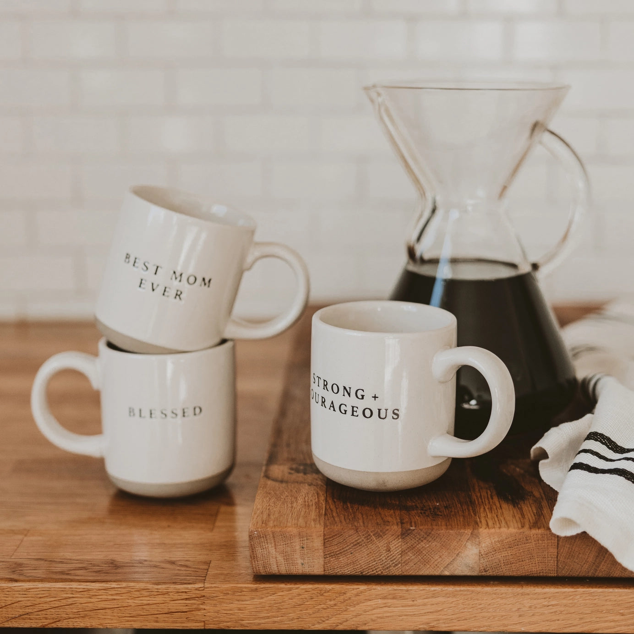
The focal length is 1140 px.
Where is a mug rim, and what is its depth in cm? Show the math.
Pixel: (386, 333)
Endpoints: (313, 315), (457, 320)
Size in the image = sqrt((457 - 313)^2 + (320 - 315)^2) = 144 px
Actual size ≈ 8.2 cm
Distance = focal length * actual size / size in the image = 1140 * 8.2 / 144 = 64.9 cm
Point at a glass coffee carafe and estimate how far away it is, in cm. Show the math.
Pixel: (482, 234)
Endpoints: (454, 84), (522, 429)
Size in the image = sqrt((522 - 454)^2 + (429 - 84)^2) = 352 px
Actual size ≈ 21.8 cm
Distance = focal length * actual size / size in the image = 1140 * 21.8 / 352 = 70.6 cm
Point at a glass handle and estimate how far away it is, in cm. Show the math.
Pixel: (576, 203)
Endpoints: (553, 270), (569, 146)
Size in the image = sqrt((569 - 553)^2 + (270 - 146)^2) = 125 px
Actual size ≈ 8.1 cm
Distance = focal length * actual size / size in the image = 1140 * 8.1 / 125 = 73.9 cm
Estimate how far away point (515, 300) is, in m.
0.71
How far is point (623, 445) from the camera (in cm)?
63.7
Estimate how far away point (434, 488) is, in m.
0.65
